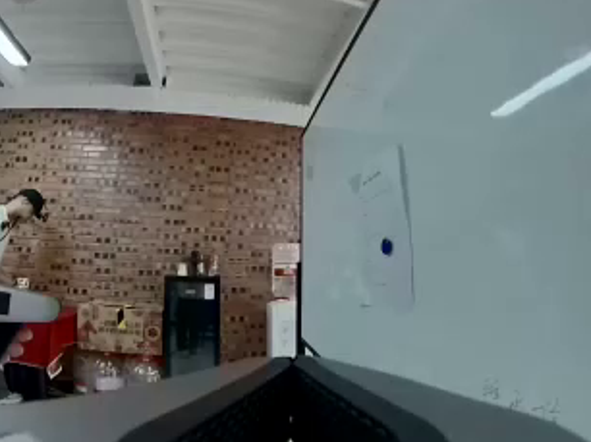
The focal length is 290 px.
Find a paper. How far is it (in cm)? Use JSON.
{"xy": [387, 251], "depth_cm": 50.3}
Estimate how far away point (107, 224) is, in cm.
204.1
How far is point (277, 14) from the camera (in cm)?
168.4
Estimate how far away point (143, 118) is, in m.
2.187
